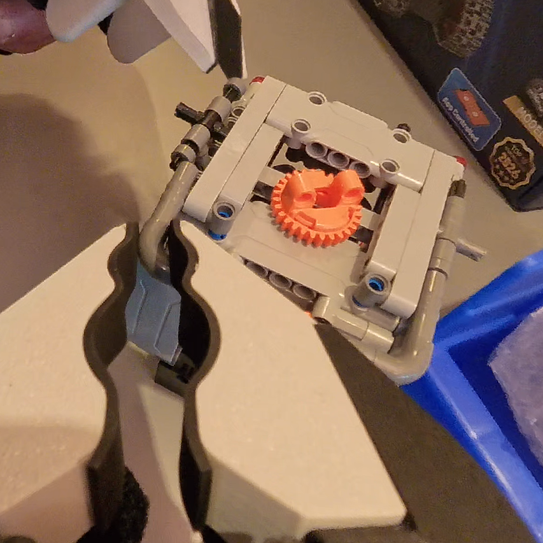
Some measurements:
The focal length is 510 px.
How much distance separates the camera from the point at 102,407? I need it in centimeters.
About 7.3 cm
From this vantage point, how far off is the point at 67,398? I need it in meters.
About 0.073 m
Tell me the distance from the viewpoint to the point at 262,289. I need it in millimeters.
About 106 mm
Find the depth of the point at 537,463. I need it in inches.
About 10.6 in
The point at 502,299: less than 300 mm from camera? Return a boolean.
True
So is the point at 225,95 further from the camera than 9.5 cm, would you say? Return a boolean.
True
